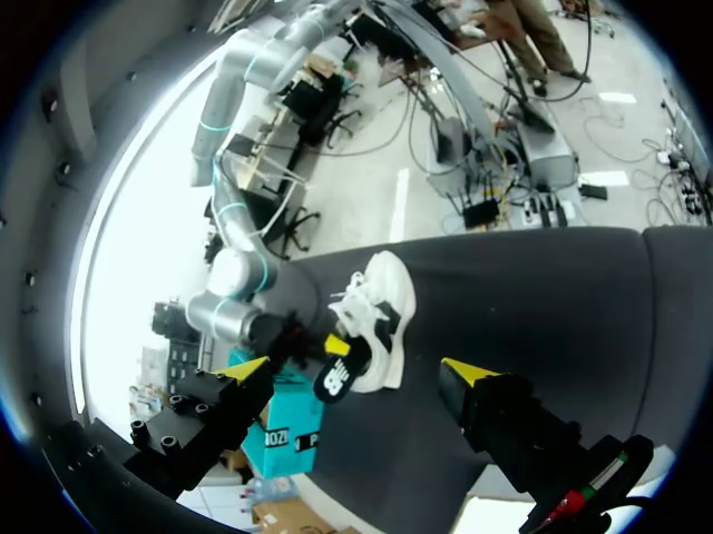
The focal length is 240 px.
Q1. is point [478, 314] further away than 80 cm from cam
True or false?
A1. false

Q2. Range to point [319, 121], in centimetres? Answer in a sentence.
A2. Point [319, 121] appears at a camera distance of 241.6 cm.

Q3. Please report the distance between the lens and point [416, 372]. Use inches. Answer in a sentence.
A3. Point [416, 372] sits 16.2 in from the camera.

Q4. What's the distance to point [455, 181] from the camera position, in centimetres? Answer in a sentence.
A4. Point [455, 181] appears at a camera distance of 104.0 cm.

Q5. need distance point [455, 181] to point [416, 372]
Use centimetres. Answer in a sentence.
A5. The segment joining point [455, 181] and point [416, 372] has a length of 97.6 cm.

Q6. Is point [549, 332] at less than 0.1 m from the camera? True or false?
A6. false

